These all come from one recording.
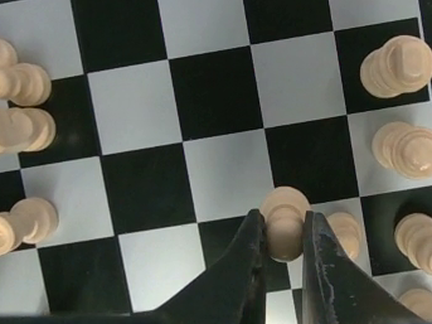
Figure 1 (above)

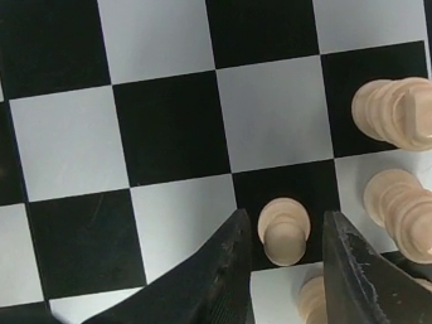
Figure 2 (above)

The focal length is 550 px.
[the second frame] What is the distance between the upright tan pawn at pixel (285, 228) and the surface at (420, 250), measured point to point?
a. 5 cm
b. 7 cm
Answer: a. 5 cm
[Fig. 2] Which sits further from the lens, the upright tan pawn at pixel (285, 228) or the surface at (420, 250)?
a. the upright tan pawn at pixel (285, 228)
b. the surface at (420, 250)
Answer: a. the upright tan pawn at pixel (285, 228)
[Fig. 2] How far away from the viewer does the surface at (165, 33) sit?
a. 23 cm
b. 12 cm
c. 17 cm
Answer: c. 17 cm
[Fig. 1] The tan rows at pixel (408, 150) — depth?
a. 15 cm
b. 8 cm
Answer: a. 15 cm
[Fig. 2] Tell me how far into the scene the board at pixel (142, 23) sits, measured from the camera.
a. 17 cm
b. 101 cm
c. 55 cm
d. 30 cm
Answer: a. 17 cm
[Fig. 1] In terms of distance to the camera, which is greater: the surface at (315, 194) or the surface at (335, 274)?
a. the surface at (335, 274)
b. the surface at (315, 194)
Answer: b. the surface at (315, 194)
